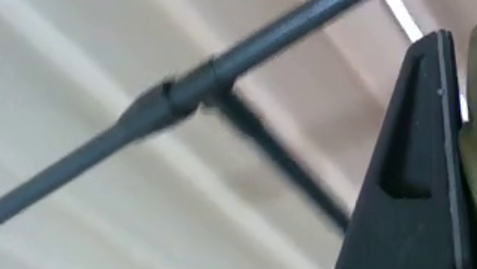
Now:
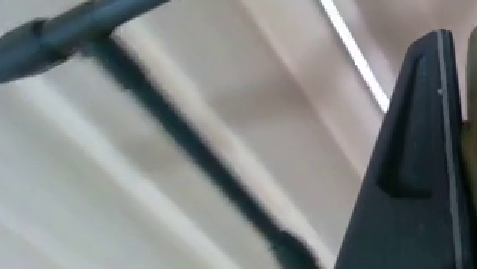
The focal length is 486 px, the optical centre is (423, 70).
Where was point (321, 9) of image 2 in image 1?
[405, 37]
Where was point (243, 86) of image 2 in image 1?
[335, 117]
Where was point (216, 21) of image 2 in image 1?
[307, 58]
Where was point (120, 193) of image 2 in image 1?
[229, 224]
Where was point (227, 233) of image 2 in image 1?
[327, 258]
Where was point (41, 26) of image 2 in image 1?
[170, 87]
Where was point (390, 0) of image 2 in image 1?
[472, 21]
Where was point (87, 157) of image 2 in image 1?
[199, 193]
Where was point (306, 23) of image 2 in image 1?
[391, 51]
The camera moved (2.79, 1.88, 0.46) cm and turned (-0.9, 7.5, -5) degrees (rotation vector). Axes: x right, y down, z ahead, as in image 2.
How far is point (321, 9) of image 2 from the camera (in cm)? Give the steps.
Match in image 1: (405, 37)
Lens distortion: small
With the camera's turn undone = (405, 37) rotated by (0.9, -7.5, 5) degrees = (344, 25)
Parallax in x = 344 − 321 = 23 px
Pixels from centre = 344 − 423 = -79 px
Depth = (focal length × move right − pixels from centre × move ahead) / parallax = (486 × 2.79 − (-79) × 0.46) / 23 = (1355.94 − (-36.34)) / 23 = 1392.28 / 23 = 60.5 cm
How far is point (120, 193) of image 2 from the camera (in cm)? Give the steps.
Match in image 1: (229, 224)
Lens distortion: too large to triangulate
Depth by eye ≈ 72.5 cm
